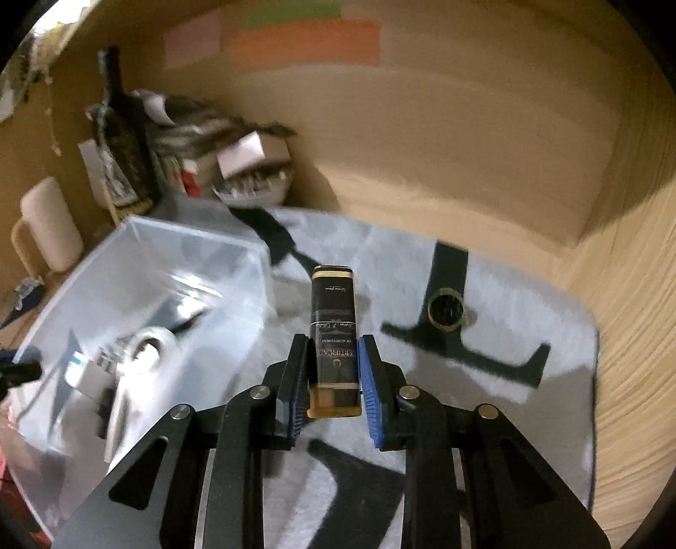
Prompt: Find the true width of the slim black-and-gold box seen at (333, 329). Report lengths in centimetres. Digits only.
Response: 2.1

Prompt: In this image, which is closer: the grey mat seen at (528, 338) or the slim black-and-gold box seen at (333, 329)?
Response: slim black-and-gold box

